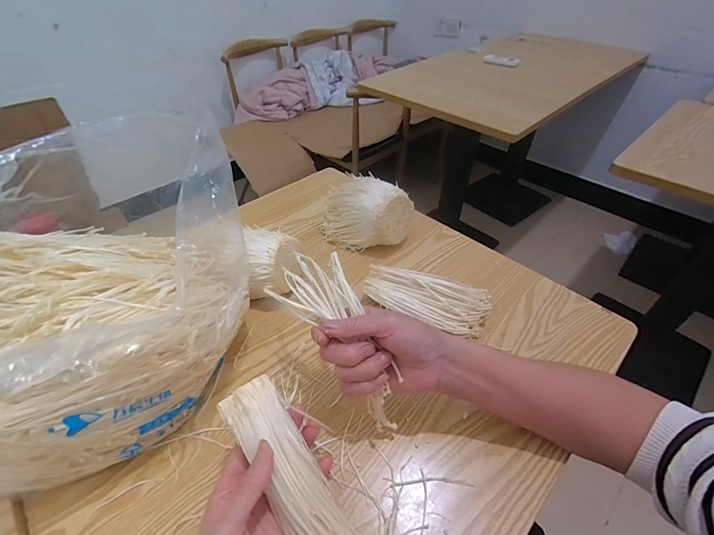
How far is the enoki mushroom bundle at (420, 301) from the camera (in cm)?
43.8
